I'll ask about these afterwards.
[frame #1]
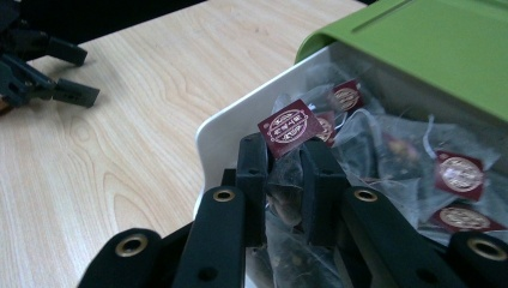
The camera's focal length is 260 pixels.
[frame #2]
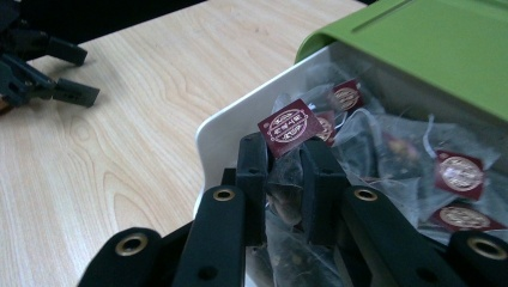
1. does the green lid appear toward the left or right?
Right
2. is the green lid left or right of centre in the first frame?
Right
